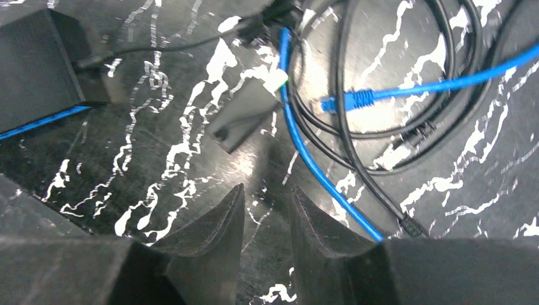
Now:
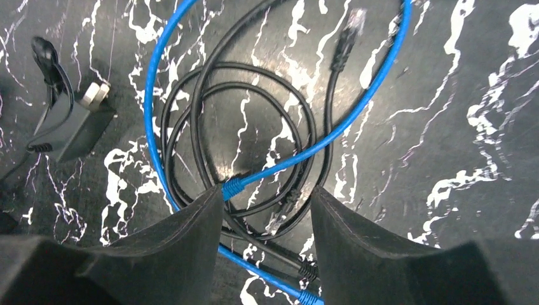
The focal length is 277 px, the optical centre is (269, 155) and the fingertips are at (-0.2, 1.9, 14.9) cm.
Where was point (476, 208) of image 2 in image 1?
out of view
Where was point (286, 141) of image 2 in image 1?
[435, 66]
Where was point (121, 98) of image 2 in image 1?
out of view
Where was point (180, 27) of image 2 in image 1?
out of view
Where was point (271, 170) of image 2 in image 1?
[413, 91]
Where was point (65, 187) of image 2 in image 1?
[165, 44]
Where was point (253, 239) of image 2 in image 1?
[363, 169]
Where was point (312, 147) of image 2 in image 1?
[469, 77]
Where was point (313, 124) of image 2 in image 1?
[478, 52]
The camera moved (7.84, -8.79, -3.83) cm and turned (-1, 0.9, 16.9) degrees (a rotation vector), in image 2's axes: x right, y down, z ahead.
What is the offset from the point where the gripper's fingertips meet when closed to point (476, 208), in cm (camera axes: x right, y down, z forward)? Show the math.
Same point in image 1: out of view, so can't triangulate
Depth by eye ≈ 24.9 cm
Right of the camera ≈ 18.9 cm
Down from the camera ≈ 4.9 cm
Offset = (right, down, depth) - fingertips = (18.9, 4.9, 24.9) - (-0.2, 1.9, 14.9) = (19.1, 3.0, 10.0) cm
Between the fingers? no
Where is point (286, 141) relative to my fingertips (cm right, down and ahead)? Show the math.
Same point in image 1: (435, 66)
Lens distortion: small
With the camera's turn undone = (435, 66) rotated by (1, -0.9, -16.9) degrees = (397, 18)
Shift in y = 18 - 141 = -123 px
Pixels from centre = 18 - 155 = -137 px
Depth = (focal length * move down - pixels from centre * move ahead) / shift = (277 * (-8.79) - (-137) * (-3.83)) / (-123) = (-2434.83 - 524.71) / (-123) = -2959.54 / (-123) = 24.1 cm
Right of the camera = (x - centre x) * depth / focal length = (286 - 269) * 24.1 / 277 = 1.5 cm
Down from the camera = (y - centre y) * depth / focal length = (141 - 155) * 24.1 / 277 = -1.2 cm
Offset = (right, down, depth) - fingertips = (1.5, -1.2, 24.1) - (-0.2, 1.9, 14.9) = (1.7, -3.1, 9.2) cm
Between the fingers? no
